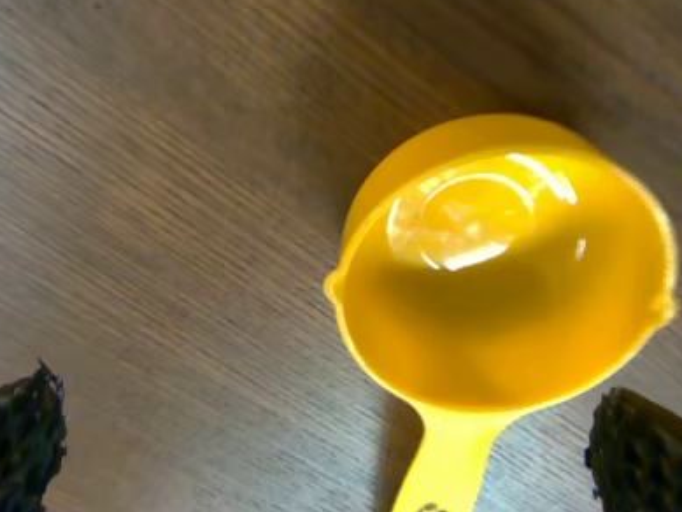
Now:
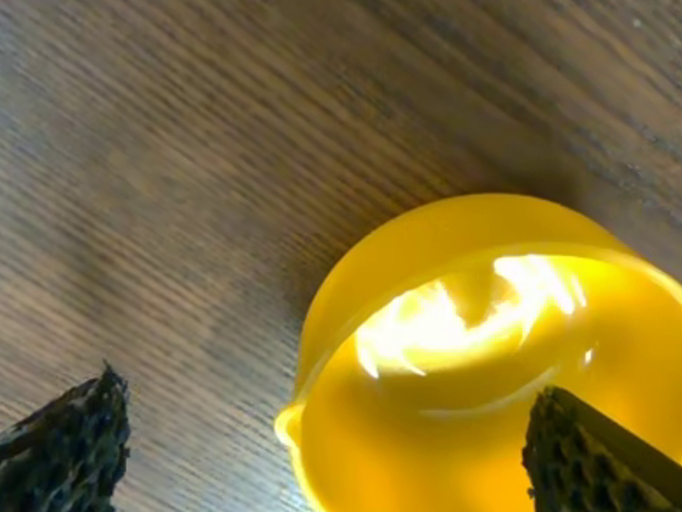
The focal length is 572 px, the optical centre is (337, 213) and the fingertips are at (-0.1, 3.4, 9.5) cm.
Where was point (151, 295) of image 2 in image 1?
[225, 199]
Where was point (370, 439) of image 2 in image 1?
[398, 316]
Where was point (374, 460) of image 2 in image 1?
[402, 331]
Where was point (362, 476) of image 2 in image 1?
[390, 341]
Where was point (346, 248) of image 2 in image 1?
[377, 161]
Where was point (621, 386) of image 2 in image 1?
[605, 274]
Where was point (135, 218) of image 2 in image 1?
[214, 136]
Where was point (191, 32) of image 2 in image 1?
out of view
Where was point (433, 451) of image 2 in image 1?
[449, 329]
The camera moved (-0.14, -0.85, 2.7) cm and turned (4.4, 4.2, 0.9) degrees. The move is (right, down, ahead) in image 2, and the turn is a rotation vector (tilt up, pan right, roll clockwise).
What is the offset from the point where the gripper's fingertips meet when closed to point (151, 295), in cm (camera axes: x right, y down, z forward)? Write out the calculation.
In image 1: (225, 199)
Lens distortion: small
Corrected for the turn = (225, 199) rotated by (-4.4, -4.2, -0.9) degrees = (181, 245)
Disparity in y = 245 - 295 = -50 px
Pixels from centre = 245 - 213 = 32 px
Depth = (focal length × move down - pixels from centre × move ahead) / disparity = (572 × (-0.85) - 32 × 2.7) / (-50) = (-486.2 - 86.4) / (-50) = -572.6 / (-50) = 11.5 cm
Right of the camera = (x - centre x) × depth / focal length = (151 - 337) × 11.5 / 572 = -3.7 cm
Down from the camera = (y - centre y) × depth / focal length = (295 - 213) × 11.5 / 572 = 1.6 cm
Offset = (right, down, depth) - fingertips = (-3.7, 1.6, 11.5) - (-0.1, 3.4, 9.5) = (-3.6, -1.8, 2.0) cm
Would closing now pinch that exact spot? no
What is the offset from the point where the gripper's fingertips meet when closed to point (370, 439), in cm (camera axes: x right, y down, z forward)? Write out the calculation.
In image 1: (398, 316)
Lens distortion: small
Corrected for the turn = (398, 316) rotated by (-4.4, -4.2, -0.9) degrees = (358, 361)
Disparity in y = 361 - 439 = -78 px
Pixels from centre = 361 - 213 = 148 px
Depth = (focal length × move down - pixels from centre × move ahead) / disparity = (572 × (-0.85) - 148 × 2.7) / (-78) = (-486.2 - 399.6) / (-78) = -885.8 / (-78) = 11.4 cm
Right of the camera = (x - centre x) × depth / focal length = (370 - 337) × 11.4 / 572 = 0.7 cm
Down from the camera = (y - centre y) × depth / focal length = (439 - 213) × 11.4 / 572 = 4.5 cm
Offset = (right, down, depth) - fingertips = (0.7, 4.5, 11.4) - (-0.1, 3.4, 9.5) = (0.8, 1.1, 1.9) cm
Would closing now pinch that exact spot? no
